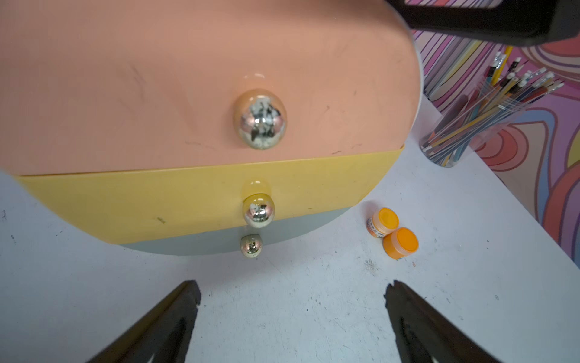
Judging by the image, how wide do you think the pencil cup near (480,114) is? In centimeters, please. 8.5 cm
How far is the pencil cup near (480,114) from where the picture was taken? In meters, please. Maybe 0.339 m.
